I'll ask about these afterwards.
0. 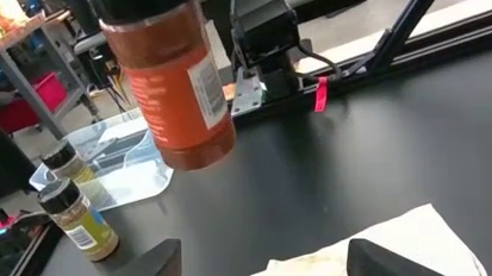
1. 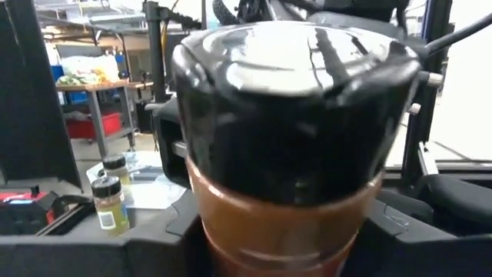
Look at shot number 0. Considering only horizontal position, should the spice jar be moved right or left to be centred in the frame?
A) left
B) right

B

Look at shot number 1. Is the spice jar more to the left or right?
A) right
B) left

B

